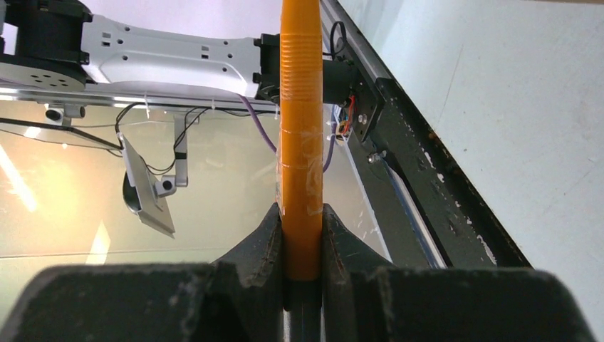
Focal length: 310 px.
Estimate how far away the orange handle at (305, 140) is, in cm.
9.6
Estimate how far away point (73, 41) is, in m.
0.329
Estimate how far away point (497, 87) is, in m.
0.221
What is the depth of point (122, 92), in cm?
71.8
